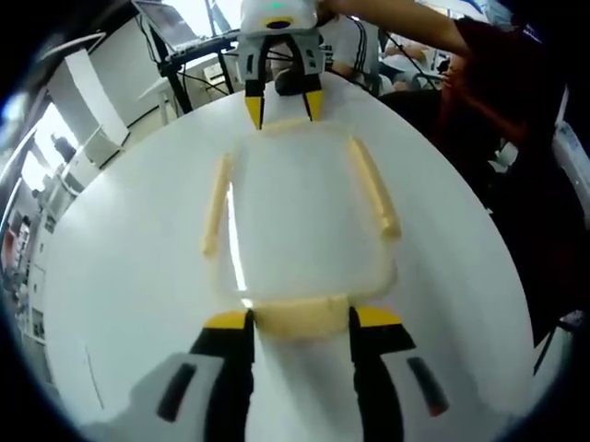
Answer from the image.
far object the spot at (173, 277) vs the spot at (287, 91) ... the spot at (287, 91)
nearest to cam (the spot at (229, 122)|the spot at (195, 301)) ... the spot at (195, 301)
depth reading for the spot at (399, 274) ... 5.0 inches
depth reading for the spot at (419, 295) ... 4.6 inches
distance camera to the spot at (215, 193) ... 7.2 inches
